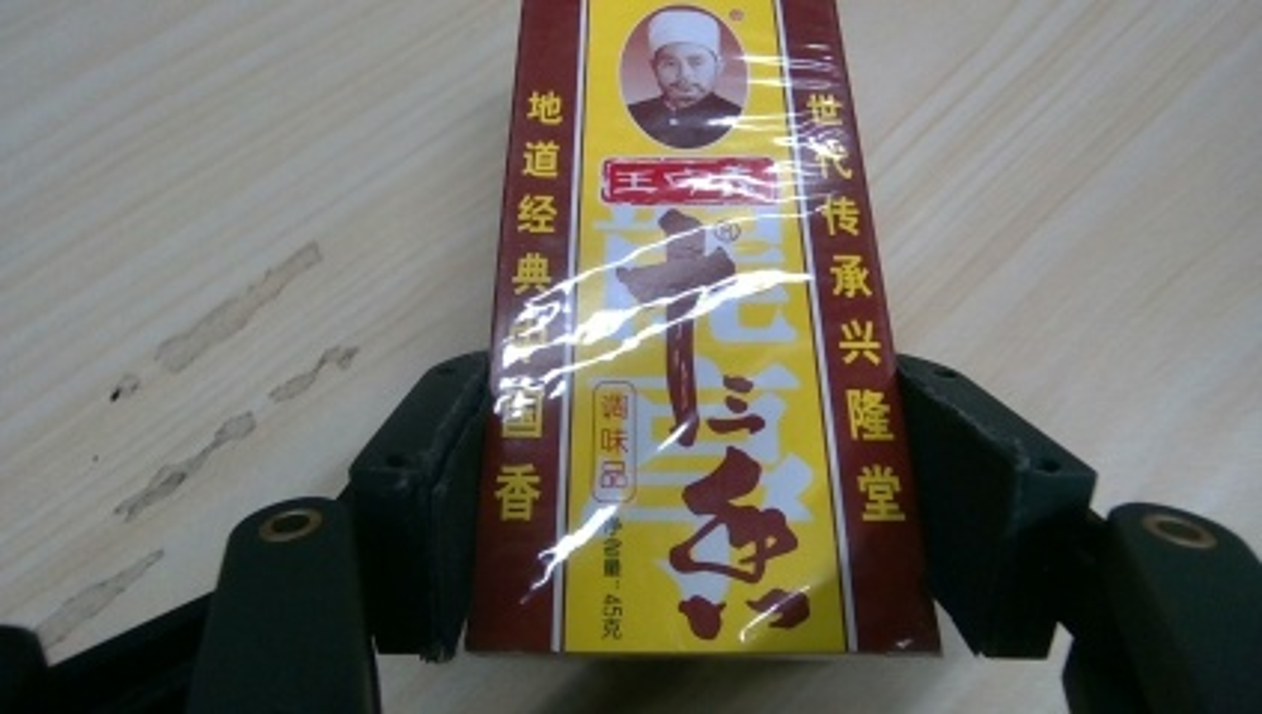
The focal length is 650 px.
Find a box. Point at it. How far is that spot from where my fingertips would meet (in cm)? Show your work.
Where the fingertips would meet: pixel (686, 400), depth ≈ 11.4 cm
Box: pixel (697, 528), depth ≈ 7.4 cm
Ahead = object depth − fingertip depth = 7.4 − 11.4 = -4.0 cm
Right of the fingertips ≈ -0.2 cm
Down from the fingertips ≈ 1.2 cm
Distance = √(ahead² + right² + down²) = √((-4.0)² + (-0.2)² + 1.2²) = 4.2 cm
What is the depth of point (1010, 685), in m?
0.093
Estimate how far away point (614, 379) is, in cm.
8.1
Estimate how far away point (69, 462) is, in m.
0.128
